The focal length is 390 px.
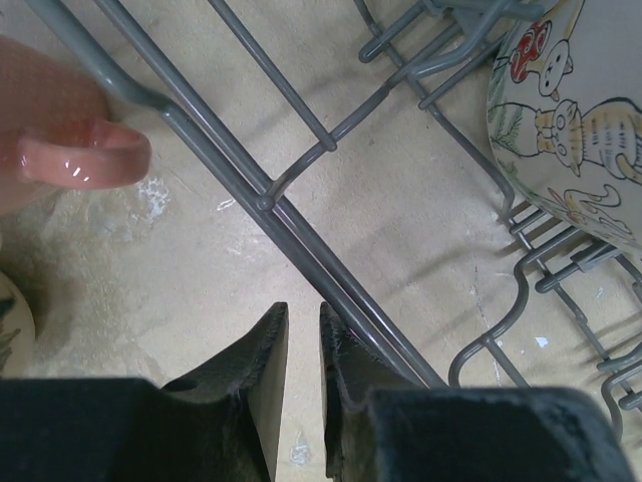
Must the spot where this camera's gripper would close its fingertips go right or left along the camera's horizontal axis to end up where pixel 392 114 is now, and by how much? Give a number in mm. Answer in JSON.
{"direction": "right", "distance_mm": 37}

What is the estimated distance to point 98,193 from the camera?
0.620 feet

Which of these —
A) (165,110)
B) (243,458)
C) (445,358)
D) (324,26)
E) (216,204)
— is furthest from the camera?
(445,358)

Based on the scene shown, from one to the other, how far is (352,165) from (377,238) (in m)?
0.04

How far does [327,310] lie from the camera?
12.8 centimetres

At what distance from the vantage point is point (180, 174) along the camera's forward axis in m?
0.18

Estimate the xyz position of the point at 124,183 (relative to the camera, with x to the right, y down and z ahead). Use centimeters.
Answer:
(-6.3, -1.9, 12.2)

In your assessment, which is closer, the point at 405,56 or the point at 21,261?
the point at 405,56

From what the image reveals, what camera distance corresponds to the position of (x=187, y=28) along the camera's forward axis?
16.1 cm

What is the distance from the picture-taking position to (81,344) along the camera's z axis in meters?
0.22

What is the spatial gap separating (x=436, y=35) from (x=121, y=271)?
18.7 centimetres

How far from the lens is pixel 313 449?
9.40 inches

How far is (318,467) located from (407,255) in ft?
0.50

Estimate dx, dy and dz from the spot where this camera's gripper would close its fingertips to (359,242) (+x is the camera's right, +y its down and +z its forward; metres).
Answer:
(0.024, -0.026, 0.042)

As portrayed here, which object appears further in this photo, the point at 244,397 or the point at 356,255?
the point at 356,255

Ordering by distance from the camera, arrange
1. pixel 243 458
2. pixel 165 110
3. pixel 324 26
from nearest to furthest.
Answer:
pixel 243 458 < pixel 165 110 < pixel 324 26

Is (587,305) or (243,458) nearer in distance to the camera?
(243,458)

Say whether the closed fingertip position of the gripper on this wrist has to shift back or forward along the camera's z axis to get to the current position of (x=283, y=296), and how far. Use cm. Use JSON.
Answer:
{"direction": "forward", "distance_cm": 5.5}

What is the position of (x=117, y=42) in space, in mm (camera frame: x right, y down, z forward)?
(-89, -86, 165)

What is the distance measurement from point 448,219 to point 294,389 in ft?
0.42

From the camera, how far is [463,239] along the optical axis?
0.611 feet

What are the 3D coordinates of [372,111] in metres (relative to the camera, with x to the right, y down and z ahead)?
(0.020, -0.057, 0.169)

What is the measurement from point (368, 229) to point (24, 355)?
17.9 centimetres

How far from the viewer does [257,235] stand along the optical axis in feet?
0.63

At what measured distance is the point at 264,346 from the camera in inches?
3.82

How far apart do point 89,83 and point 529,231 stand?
20.6cm

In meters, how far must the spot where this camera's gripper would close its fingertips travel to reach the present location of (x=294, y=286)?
0.05
